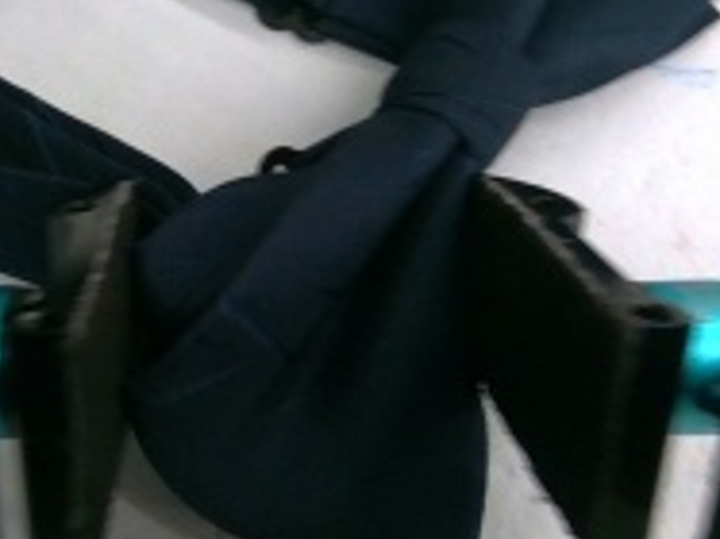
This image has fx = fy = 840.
- pixel <186, 436> distance from viewpoint: 8 centimetres.
- pixel <660, 317> distance from lens: 7 centimetres.
- Euclidean distance pixel <317, 209> to pixel <113, 75>: 5 centimetres.
